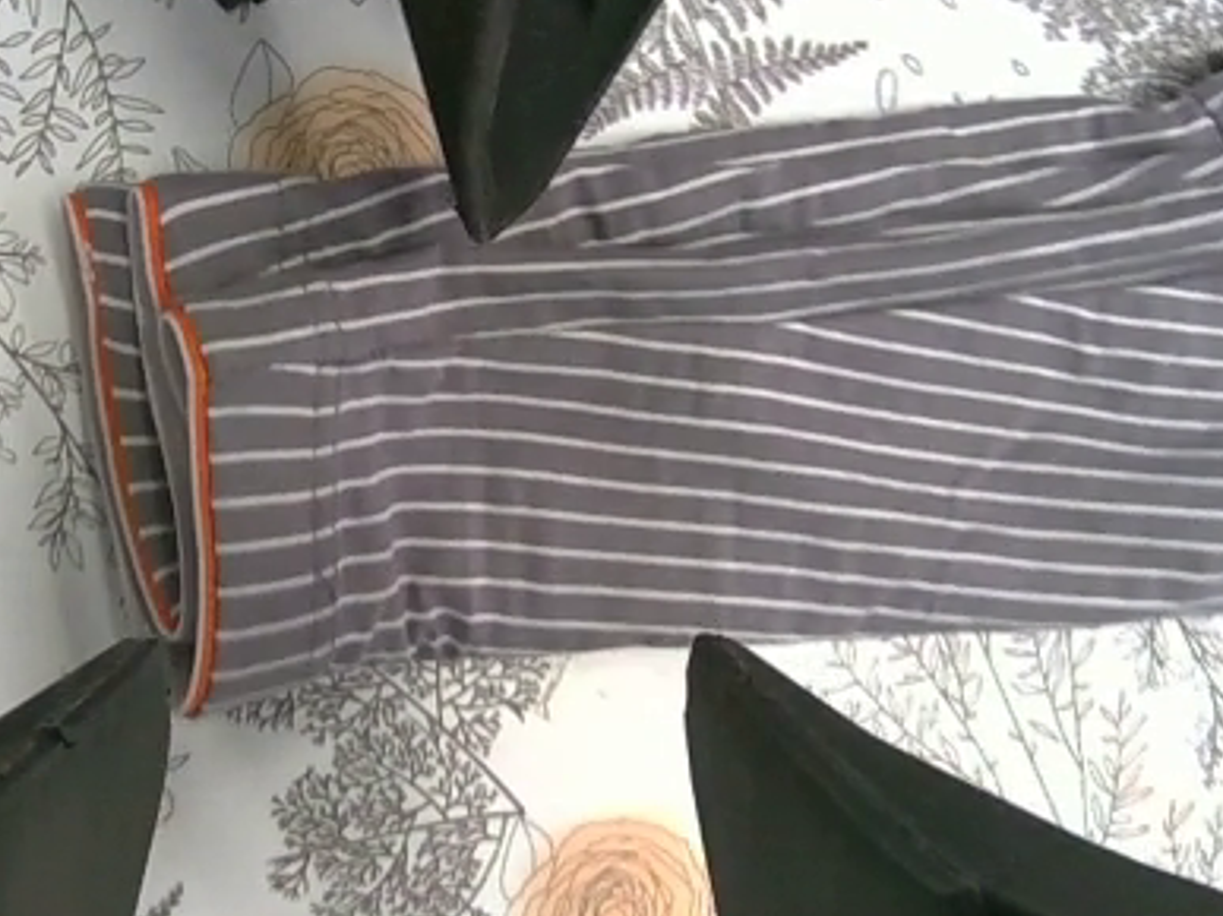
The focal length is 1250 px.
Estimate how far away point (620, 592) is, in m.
0.223
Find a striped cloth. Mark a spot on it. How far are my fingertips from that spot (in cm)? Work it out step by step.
Where the fingertips would meet: pixel (425, 669), depth ≈ 14.9 cm
Striped cloth: pixel (1009, 361), depth ≈ 23.3 cm
Forward = object depth - fingertip depth = 23.3 - 14.9 = 8.4 cm
Right of the fingertips ≈ 10.9 cm
Down from the fingertips ≈ -4.7 cm
Distance = √(forward² + right² + down²) = √(8.4² + 10.9² + (-4.7)²) = 14.5 cm
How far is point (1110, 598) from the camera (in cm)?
24.6
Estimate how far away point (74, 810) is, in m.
0.112
